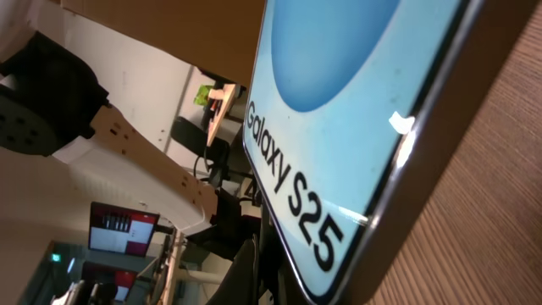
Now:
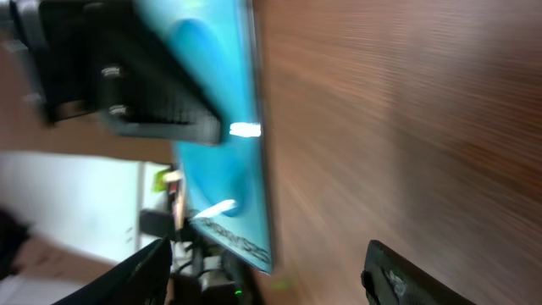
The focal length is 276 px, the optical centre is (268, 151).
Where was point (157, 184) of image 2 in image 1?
[200, 96]
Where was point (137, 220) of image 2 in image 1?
[171, 125]
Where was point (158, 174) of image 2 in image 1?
[203, 88]
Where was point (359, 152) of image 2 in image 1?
[523, 142]
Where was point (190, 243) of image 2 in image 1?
[212, 162]
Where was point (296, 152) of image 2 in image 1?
hidden
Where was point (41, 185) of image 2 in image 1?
[97, 62]
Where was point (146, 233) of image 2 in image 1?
[175, 140]
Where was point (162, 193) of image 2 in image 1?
[202, 107]
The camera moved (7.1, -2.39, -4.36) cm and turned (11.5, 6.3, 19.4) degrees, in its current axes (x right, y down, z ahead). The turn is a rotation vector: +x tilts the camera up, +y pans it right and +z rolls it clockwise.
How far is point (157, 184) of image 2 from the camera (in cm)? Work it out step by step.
Same point in image 1: (200, 96)
Lens distortion: small
Corrected for the turn = (200, 96) rotated by (-11.5, -6.3, -19.4) degrees = (163, 182)
Disparity in x = 163 - 157 = 6 px, too small to triangulate
Depth: about 270.3 cm
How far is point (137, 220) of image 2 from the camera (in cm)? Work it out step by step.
Same point in image 1: (171, 125)
Lens distortion: small
Corrected for the turn = (171, 125) rotated by (-11.5, -6.3, -19.4) degrees = (140, 221)
Disparity in x = 140 - 137 = 3 px, too small to triangulate
Depth: about 300.6 cm
